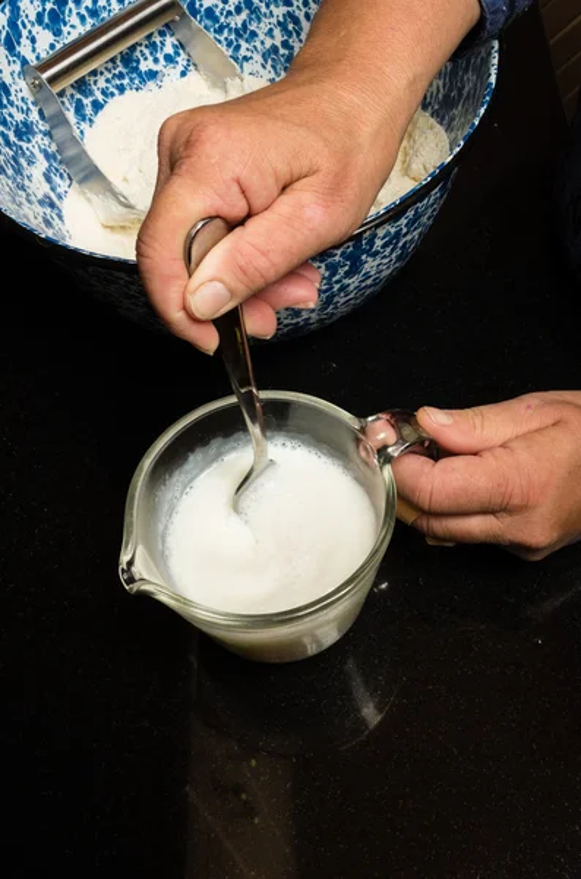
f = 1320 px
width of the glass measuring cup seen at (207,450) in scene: 10.9 cm.
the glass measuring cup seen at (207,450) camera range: 56.4 cm.
